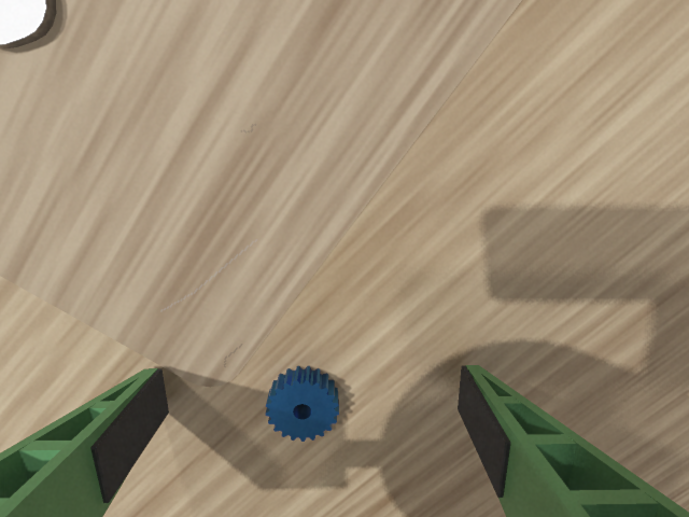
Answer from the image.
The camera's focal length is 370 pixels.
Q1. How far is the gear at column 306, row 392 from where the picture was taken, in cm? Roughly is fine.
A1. Maybe 11 cm.

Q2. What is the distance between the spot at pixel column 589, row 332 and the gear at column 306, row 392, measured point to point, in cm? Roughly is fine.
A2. Close to 9 cm.

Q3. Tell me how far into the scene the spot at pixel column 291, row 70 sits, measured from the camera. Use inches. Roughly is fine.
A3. I'd estimate 3 in.

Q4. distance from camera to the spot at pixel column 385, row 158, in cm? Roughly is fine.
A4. That's 9 cm.

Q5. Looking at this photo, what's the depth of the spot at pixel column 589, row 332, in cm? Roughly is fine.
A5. It's about 11 cm away.

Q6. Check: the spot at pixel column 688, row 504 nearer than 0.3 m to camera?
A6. Yes

